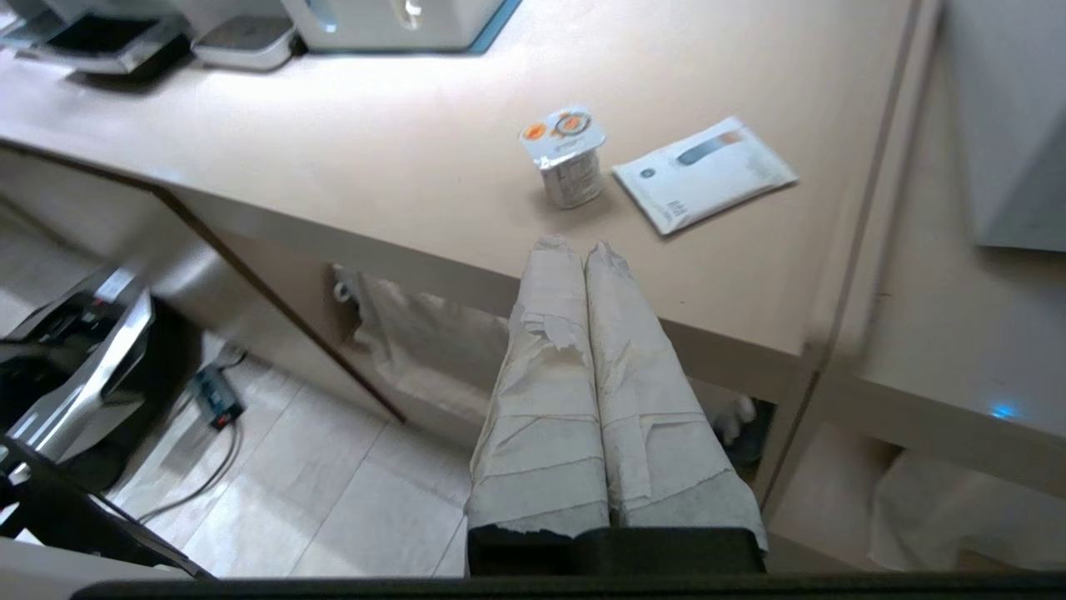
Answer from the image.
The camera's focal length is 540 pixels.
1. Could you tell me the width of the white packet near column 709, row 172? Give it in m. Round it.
0.12
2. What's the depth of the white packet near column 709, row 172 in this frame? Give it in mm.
460
